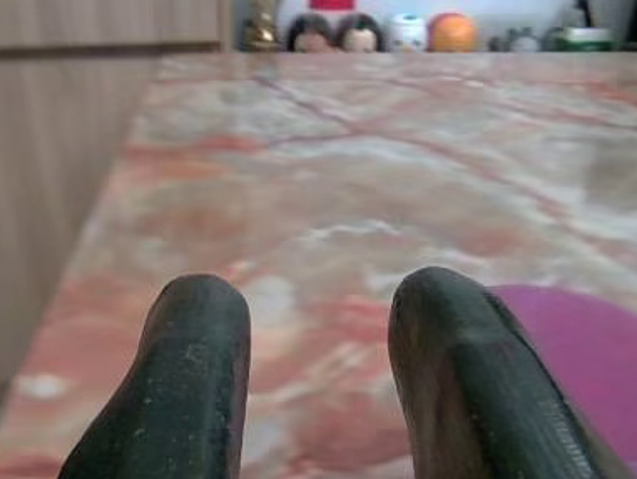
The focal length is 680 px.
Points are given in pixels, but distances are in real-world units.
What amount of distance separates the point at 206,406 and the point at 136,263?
0.338m

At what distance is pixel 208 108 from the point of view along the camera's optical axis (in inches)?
26.52

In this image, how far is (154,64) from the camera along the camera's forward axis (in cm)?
98.5

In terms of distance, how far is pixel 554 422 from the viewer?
0.065 m

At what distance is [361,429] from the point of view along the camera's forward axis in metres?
0.272

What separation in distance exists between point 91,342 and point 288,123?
1.176ft

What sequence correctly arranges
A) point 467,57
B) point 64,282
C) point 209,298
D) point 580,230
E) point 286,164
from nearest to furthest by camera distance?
point 209,298 < point 64,282 < point 580,230 < point 286,164 < point 467,57

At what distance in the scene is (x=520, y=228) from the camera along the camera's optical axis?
44.2 centimetres

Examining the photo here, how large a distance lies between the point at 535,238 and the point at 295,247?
151mm

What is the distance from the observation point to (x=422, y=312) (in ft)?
0.314

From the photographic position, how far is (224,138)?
59.1 cm

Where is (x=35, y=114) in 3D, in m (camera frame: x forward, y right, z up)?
(1.004, -0.431, 0.190)

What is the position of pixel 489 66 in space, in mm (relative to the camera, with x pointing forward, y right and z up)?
(860, 210, 215)

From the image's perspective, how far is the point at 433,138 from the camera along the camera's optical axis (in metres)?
0.599

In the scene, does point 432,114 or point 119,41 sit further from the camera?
point 119,41

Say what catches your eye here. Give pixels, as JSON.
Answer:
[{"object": "cup", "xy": [612, 386]}]

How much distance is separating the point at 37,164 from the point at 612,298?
0.913 m

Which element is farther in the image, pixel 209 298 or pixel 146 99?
pixel 146 99
